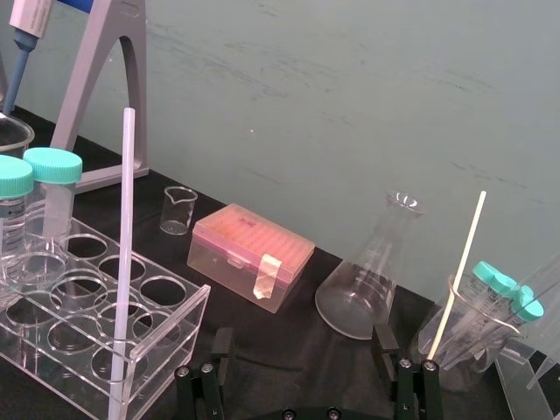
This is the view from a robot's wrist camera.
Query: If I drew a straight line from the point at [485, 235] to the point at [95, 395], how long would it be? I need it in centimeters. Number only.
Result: 69.9
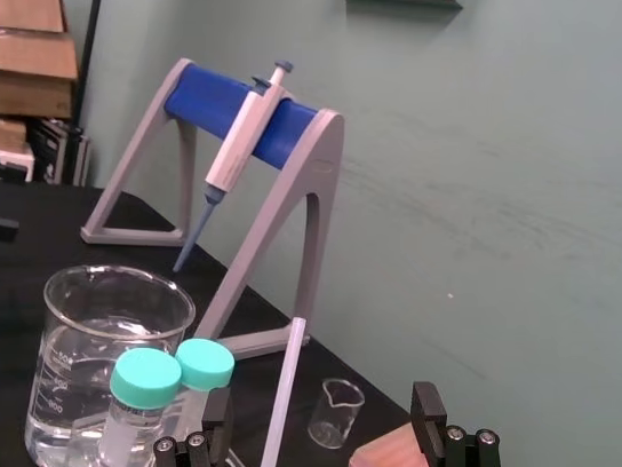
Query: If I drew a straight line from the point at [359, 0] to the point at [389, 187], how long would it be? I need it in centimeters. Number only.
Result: 36.8
